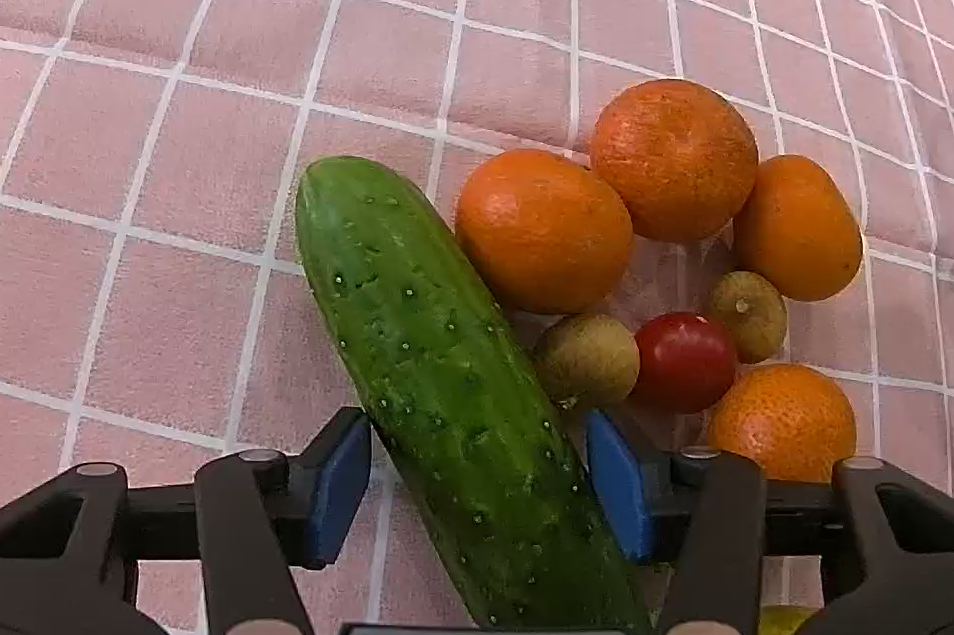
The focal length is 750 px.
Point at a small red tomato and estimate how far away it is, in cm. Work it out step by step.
Pixel: (685, 351)
Endpoints: (685, 413), (686, 313)
Size in the image = sqrt((686 - 685)**2 + (413 - 313)**2) = 100 px
Real size ~ 2.6 cm
Distance from the camera = focal length * real size / size in the image = 750 * 2.6 / 100 = 19.5 cm
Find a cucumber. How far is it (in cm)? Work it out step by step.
Pixel: (445, 382)
Endpoints: (386, 445), (532, 372)
Size in the image = sqrt((532 - 386)**2 + (445 - 372)**2) = 163 px
Real size ~ 3.5 cm
Distance from the camera = focal length * real size / size in the image = 750 * 3.5 / 163 = 16.1 cm
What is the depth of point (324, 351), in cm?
18.1
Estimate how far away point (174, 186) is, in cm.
18.6
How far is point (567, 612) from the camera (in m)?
0.14
